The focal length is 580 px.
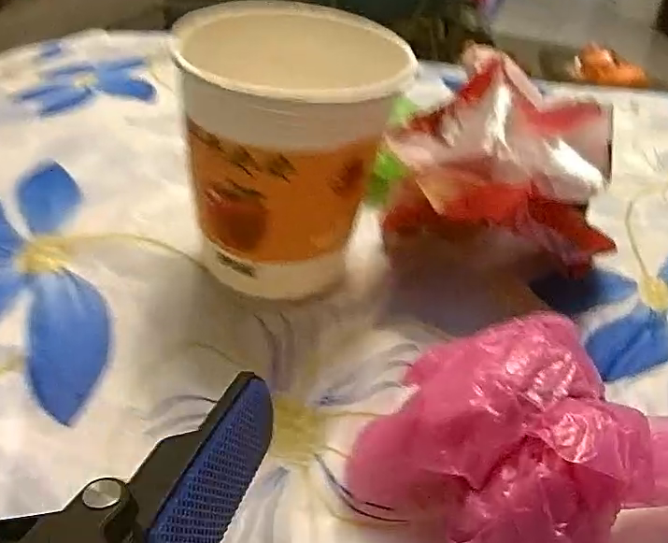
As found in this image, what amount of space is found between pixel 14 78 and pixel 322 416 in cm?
31.4

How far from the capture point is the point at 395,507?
0.136 metres

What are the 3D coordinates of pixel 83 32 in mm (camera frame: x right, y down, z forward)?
(-599, -508, 1125)

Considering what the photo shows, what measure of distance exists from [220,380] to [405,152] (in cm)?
9.0

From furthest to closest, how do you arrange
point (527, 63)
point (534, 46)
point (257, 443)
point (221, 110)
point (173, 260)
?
point (534, 46) > point (527, 63) > point (173, 260) > point (221, 110) > point (257, 443)

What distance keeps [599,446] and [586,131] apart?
11.8 centimetres

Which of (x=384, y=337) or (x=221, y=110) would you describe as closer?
(x=221, y=110)

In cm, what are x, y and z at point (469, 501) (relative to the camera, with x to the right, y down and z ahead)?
(2.5, 4.8, 10.8)

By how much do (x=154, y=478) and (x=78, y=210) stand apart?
5.88 inches

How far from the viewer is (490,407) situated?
0.353 feet

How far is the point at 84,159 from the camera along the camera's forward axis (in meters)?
0.232

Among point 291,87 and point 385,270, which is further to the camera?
point 385,270

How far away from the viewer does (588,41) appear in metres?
2.781

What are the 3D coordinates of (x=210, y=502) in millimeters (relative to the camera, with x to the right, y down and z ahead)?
(-22, 38, 88)

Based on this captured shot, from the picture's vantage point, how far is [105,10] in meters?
1.214

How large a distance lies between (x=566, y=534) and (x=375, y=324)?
9.7 cm

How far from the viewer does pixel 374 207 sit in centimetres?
22.7

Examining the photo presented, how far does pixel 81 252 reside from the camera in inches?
7.40

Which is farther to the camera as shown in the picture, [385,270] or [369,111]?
[385,270]

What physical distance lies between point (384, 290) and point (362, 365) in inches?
1.33

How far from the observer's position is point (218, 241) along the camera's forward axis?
0.172m

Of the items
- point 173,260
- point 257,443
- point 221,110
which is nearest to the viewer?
point 257,443

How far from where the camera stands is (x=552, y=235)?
176mm
